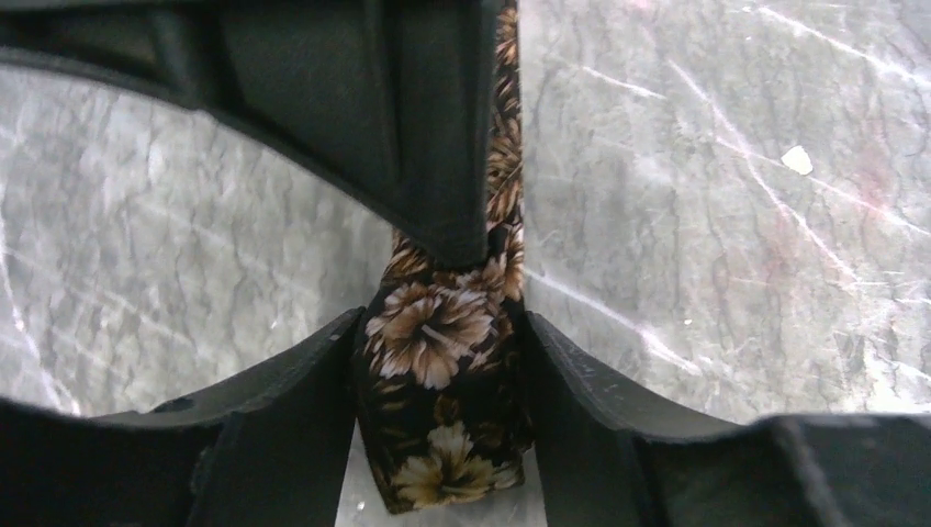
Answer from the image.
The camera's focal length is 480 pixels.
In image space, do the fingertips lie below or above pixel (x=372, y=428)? Above
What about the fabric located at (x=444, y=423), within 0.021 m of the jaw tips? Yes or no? No
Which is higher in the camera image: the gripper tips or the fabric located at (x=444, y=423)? The gripper tips
